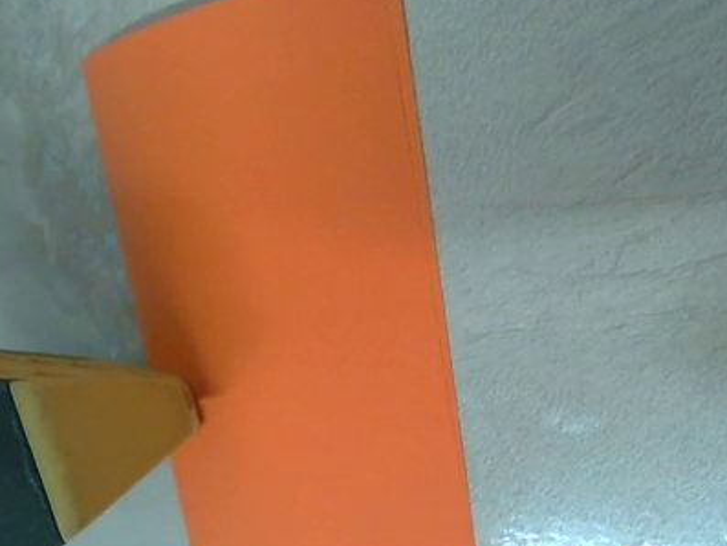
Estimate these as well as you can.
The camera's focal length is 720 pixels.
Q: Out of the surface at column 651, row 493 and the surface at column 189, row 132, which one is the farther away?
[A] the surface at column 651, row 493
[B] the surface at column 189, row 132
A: [B] the surface at column 189, row 132
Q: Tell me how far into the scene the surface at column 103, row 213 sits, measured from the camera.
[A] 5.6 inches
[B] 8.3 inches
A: [B] 8.3 inches
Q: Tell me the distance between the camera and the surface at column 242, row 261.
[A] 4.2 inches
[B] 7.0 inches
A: [B] 7.0 inches
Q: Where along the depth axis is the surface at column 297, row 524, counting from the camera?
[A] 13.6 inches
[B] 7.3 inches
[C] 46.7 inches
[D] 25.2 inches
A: [B] 7.3 inches
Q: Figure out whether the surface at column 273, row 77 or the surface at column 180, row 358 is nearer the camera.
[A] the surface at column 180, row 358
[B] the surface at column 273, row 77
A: [B] the surface at column 273, row 77
